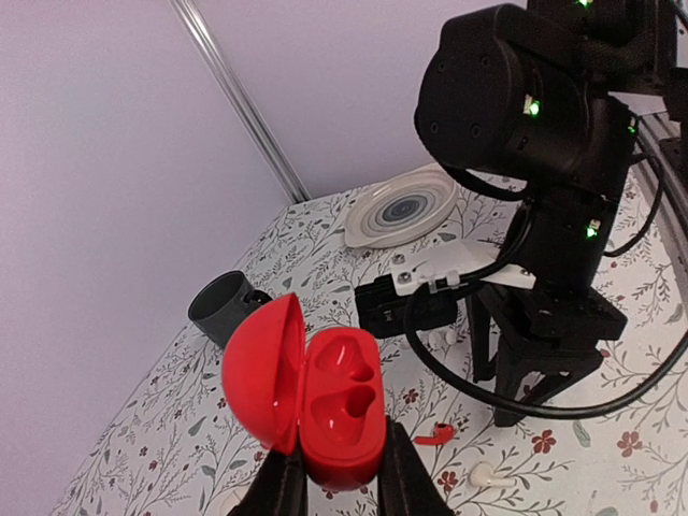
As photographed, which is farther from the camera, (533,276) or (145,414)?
(145,414)

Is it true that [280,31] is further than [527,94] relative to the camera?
Yes

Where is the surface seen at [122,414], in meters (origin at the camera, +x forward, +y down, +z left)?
(0.479, 0.259, 0.352)

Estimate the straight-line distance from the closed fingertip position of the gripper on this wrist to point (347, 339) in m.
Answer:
0.03

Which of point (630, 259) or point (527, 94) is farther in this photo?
point (630, 259)

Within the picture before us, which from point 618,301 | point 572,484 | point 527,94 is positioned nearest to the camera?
point 527,94

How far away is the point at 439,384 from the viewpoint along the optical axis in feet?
0.97

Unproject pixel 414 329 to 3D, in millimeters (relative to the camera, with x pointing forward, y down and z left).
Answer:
(178, 38, -37)

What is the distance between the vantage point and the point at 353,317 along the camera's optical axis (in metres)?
0.42

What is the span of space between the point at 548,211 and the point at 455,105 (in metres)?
0.08

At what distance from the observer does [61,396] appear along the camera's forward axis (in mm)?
419

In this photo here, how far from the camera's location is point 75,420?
0.43 metres

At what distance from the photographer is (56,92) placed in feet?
1.45

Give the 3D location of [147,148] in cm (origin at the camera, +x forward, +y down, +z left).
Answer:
(58.6, -18.9, 35.0)

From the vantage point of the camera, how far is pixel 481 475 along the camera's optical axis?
0.663 feet

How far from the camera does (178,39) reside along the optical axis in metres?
0.64

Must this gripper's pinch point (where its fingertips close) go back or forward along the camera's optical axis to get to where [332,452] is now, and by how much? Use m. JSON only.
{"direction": "back", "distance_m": 0.017}

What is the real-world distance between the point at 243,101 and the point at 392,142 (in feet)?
1.14

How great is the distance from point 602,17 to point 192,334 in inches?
25.28

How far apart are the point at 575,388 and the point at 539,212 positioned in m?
0.15

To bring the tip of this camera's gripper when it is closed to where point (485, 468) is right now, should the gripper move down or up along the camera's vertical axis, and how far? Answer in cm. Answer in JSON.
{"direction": "down", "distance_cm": 9.4}

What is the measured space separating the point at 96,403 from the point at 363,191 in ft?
2.02

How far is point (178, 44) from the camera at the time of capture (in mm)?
643

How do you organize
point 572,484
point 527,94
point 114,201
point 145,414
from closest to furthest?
point 527,94 → point 572,484 → point 145,414 → point 114,201

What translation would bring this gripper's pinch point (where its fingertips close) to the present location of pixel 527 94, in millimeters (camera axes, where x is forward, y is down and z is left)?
(16, -108, -65)

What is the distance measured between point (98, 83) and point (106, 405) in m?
0.55

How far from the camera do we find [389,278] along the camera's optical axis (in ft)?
0.65
